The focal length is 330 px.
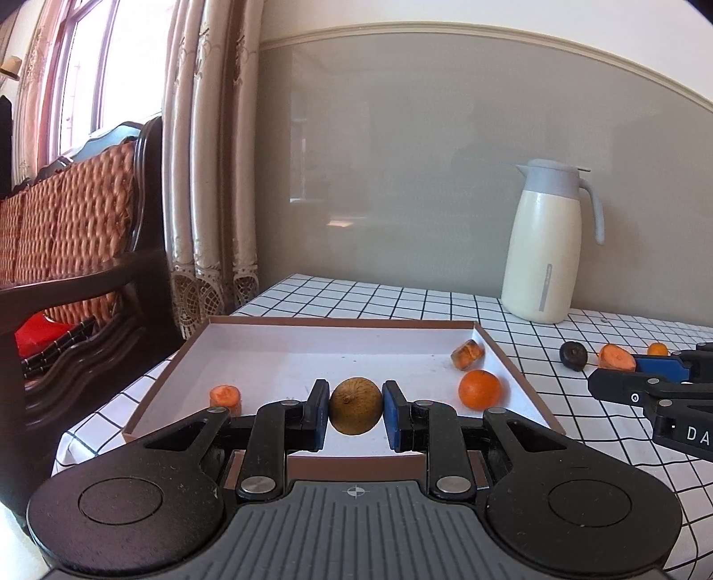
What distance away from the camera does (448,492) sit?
0.06 metres

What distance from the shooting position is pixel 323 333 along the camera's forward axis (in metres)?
0.39

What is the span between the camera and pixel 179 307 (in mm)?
666

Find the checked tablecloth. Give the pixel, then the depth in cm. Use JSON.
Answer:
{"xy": [562, 387], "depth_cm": 33.7}

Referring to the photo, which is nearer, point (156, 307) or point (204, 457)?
point (204, 457)

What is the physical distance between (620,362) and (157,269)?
2.868 feet

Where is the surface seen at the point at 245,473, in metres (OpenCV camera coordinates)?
(-0.024, 0.036, 0.064)

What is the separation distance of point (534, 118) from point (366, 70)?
34.9 cm

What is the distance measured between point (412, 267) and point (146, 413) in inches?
21.83

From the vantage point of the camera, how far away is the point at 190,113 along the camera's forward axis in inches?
20.64

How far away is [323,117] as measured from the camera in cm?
61.1

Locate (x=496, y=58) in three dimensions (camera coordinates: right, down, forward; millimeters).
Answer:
(277, -492, 477)

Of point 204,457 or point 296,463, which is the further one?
point 296,463

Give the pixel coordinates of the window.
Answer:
(95, 71)

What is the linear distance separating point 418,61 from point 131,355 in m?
0.87

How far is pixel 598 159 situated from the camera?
486 mm

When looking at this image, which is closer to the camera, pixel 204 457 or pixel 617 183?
pixel 204 457

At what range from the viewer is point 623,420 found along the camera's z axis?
26.4 centimetres

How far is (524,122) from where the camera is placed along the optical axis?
0.51 meters
